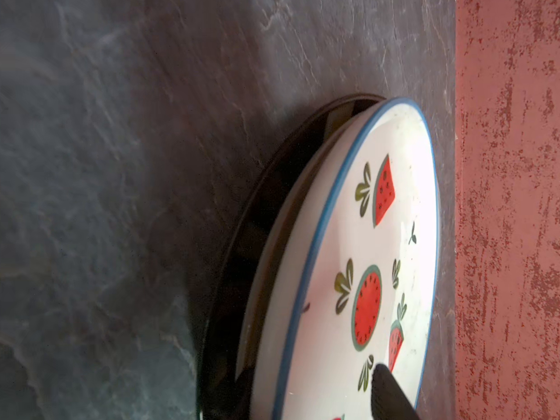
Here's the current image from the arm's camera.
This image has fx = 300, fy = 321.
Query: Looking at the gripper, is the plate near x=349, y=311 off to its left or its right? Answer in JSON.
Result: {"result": "right"}
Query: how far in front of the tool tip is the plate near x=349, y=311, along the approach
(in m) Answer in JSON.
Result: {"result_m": 0.050}
